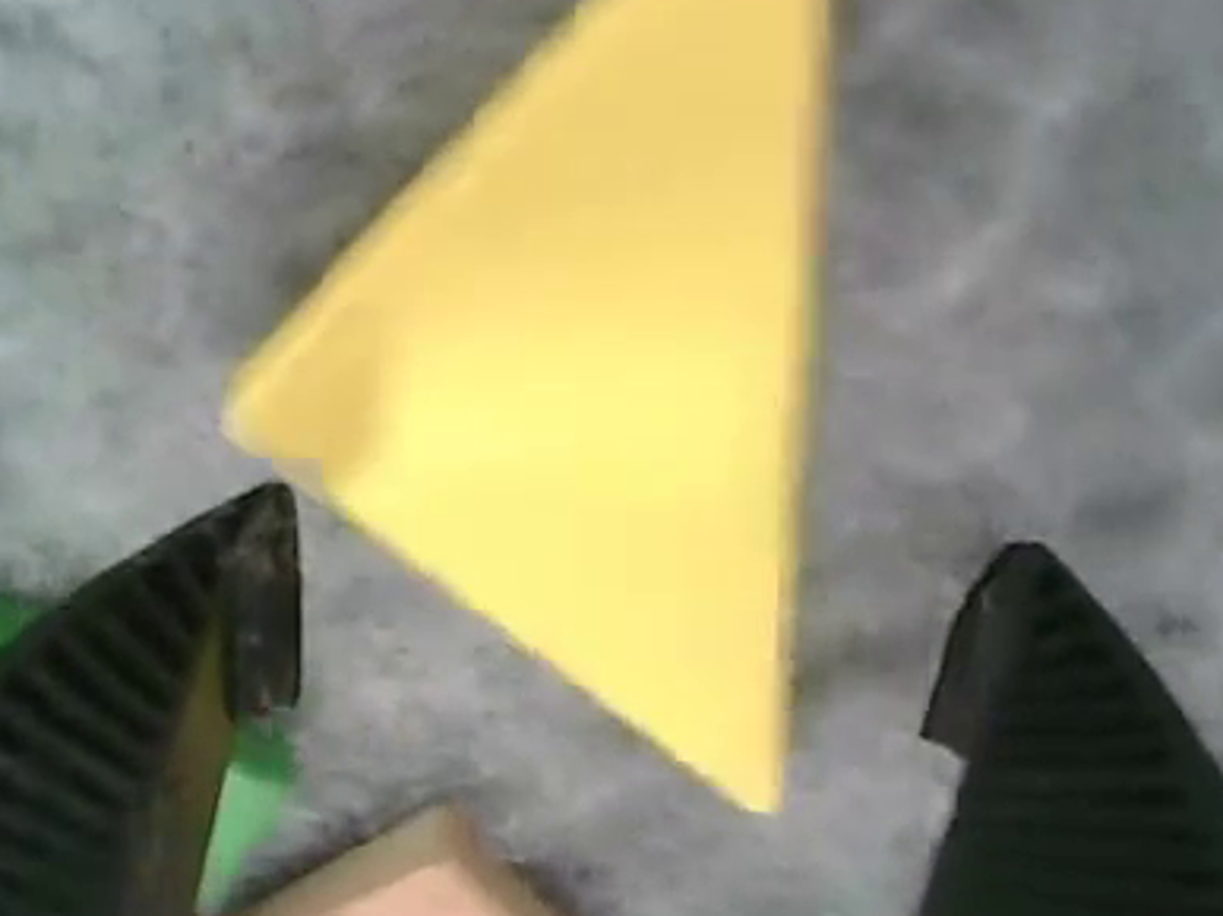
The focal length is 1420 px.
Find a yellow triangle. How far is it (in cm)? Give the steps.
Pixel: (538, 383)
Opposite edges: (333, 269), (809, 301)
Apparent size = sqrt((809 - 333)^2 + (301 - 269)^2) = 477 px
True size: about 3.9 cm
Depth = focal length * true size / apparent size = 1420 * 3.9 / 477 = 11.6 cm
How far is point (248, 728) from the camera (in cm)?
14.7
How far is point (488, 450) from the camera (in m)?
0.12
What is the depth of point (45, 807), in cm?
8.8
